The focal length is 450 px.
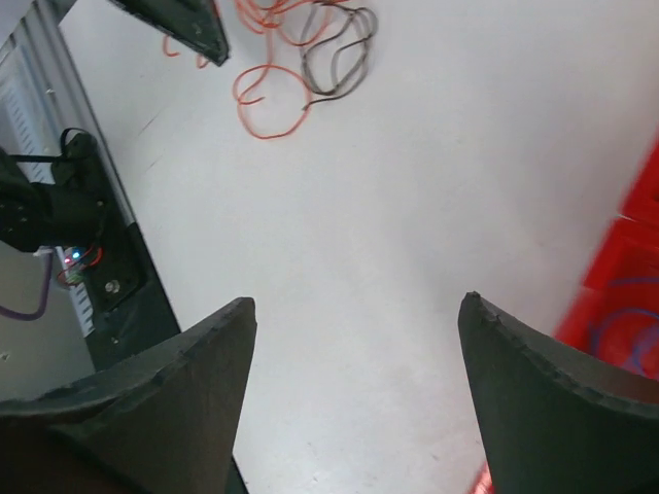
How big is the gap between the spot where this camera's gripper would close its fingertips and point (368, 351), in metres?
0.20

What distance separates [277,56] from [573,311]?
0.32 m

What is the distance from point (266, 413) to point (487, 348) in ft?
1.01

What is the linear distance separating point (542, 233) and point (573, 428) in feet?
0.79

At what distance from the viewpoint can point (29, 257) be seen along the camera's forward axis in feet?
1.87

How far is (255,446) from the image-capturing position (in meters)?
0.39

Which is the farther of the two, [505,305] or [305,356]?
[305,356]

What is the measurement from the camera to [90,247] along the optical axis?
0.49 metres

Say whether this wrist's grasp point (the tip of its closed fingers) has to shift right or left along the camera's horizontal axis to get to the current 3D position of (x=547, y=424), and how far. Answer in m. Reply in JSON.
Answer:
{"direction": "right", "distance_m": 0.030}

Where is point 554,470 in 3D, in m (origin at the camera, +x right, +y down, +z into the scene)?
(0.040, 0.040, 0.075)

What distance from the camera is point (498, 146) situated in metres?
0.30

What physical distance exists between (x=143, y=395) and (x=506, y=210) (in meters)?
0.27

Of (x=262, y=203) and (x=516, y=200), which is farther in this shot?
(x=262, y=203)

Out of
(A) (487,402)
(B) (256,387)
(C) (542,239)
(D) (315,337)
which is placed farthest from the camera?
(B) (256,387)

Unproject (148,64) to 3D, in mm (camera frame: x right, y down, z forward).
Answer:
(-188, -192, 480)

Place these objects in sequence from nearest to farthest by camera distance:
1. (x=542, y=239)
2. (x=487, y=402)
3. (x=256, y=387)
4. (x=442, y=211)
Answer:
(x=487, y=402) → (x=542, y=239) → (x=442, y=211) → (x=256, y=387)

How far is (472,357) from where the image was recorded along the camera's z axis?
0.430 feet

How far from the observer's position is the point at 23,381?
566 mm

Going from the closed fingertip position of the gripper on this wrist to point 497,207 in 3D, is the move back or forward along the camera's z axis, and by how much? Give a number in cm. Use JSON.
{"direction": "forward", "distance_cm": 14.9}

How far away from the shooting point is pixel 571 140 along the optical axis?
0.28 m

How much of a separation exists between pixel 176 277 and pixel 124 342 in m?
0.10

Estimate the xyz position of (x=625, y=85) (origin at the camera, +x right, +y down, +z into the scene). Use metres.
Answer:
(0.184, -0.100, 0.262)

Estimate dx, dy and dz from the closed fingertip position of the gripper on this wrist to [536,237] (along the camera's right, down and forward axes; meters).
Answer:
(0.128, -0.026, 0.135)

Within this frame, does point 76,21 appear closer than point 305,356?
No

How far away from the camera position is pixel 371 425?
1.101ft

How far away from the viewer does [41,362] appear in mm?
549

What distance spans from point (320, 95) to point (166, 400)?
0.33m
